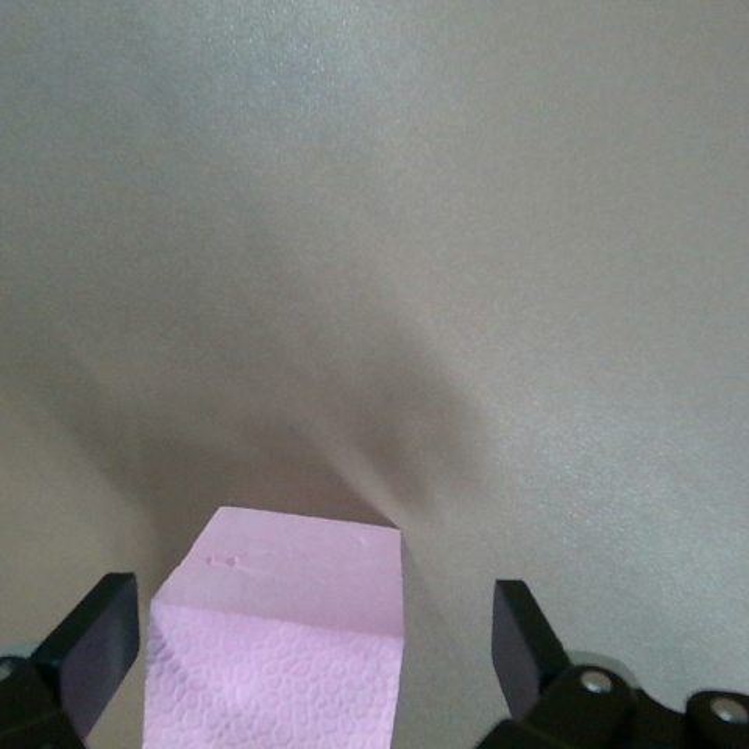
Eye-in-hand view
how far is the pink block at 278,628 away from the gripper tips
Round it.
Around 3 cm
